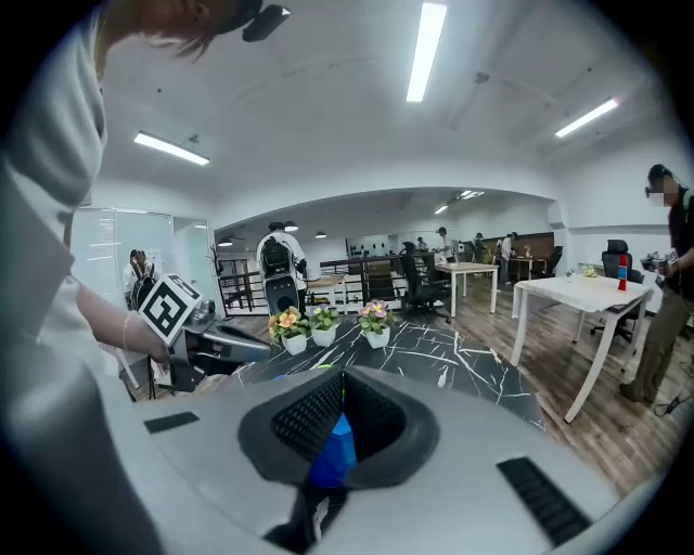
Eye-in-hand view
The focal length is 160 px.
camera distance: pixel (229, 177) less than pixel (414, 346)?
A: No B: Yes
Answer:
A
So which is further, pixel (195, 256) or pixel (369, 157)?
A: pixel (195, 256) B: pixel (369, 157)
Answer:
A
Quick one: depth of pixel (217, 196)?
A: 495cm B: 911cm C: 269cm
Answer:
C
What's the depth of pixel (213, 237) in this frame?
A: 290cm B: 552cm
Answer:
A
